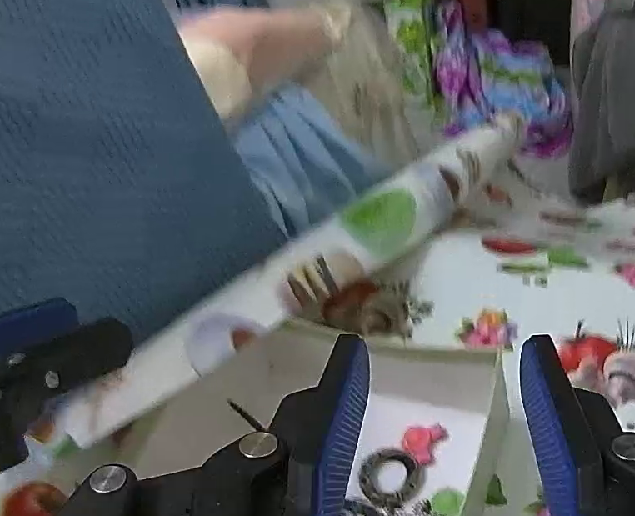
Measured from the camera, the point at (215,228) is 19.9 inches away.
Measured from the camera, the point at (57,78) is 13.6 inches away.
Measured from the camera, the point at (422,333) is 18.5 inches away.
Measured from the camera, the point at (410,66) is 55.8 inches away.
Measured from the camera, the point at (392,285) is 20.6 inches away.
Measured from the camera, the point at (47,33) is 13.0 inches away.
